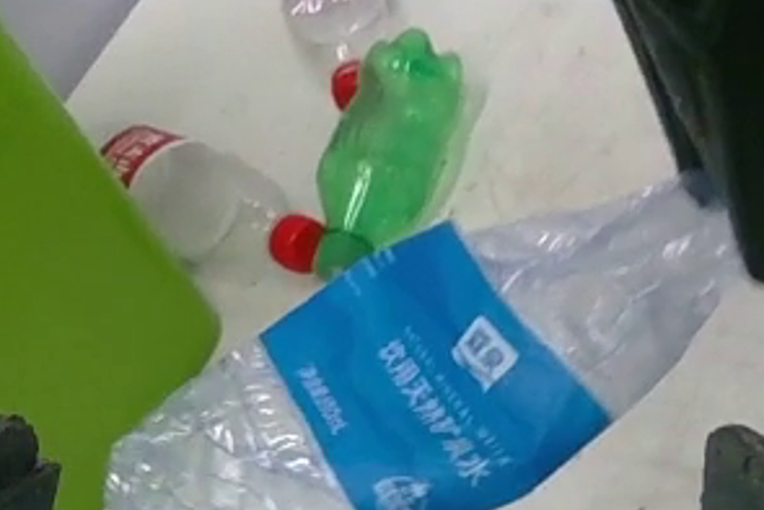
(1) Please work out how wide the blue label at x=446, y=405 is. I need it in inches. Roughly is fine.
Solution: 2 in
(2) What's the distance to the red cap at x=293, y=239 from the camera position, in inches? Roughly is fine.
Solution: 24 in
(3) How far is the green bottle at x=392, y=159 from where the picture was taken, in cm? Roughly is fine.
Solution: 61 cm
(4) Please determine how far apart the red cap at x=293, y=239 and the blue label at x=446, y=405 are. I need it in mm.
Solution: 346 mm
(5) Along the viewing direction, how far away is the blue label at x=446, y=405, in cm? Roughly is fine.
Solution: 27 cm
